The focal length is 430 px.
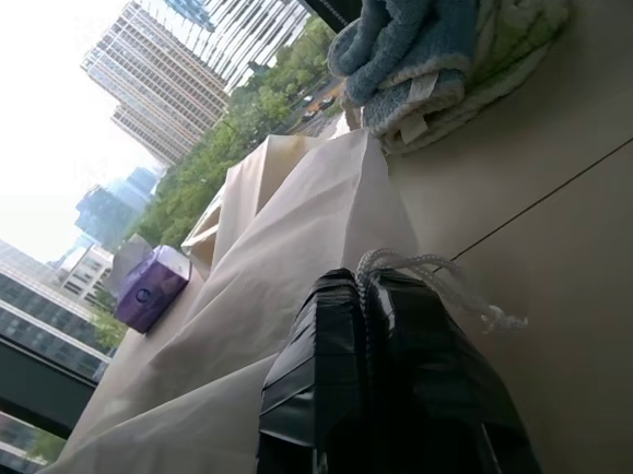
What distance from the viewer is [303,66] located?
85.7 cm

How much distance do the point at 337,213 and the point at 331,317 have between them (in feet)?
0.29

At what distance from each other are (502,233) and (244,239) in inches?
4.48

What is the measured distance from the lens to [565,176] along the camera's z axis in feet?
0.60

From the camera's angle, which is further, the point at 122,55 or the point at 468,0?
the point at 122,55

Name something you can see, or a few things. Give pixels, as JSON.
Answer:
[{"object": "white cord drawstring", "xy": [438, 270]}]

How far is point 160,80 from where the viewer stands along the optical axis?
90.0 centimetres

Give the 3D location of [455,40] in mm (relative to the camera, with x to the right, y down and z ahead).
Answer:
(81, -114, 253)

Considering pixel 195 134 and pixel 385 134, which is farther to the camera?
pixel 195 134

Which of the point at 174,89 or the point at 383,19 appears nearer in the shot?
the point at 383,19

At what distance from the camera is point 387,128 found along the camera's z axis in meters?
0.30

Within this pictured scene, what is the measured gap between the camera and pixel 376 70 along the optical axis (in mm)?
295

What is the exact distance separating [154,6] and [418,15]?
0.76 m

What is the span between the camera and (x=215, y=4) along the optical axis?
827 millimetres

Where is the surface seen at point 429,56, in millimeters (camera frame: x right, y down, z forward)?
(68, -110, 263)

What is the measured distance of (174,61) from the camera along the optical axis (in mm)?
881

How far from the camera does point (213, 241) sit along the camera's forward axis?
49.6 cm

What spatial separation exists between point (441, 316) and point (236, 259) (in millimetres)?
125
